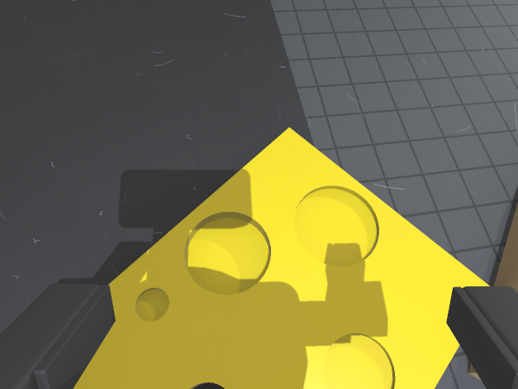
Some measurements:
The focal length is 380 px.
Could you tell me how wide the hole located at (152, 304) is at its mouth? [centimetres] 1.6
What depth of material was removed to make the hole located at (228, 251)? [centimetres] 0.9
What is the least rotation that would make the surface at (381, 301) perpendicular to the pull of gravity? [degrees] 0
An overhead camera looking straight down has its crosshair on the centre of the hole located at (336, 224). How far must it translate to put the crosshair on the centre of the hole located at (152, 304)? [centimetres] 10.7
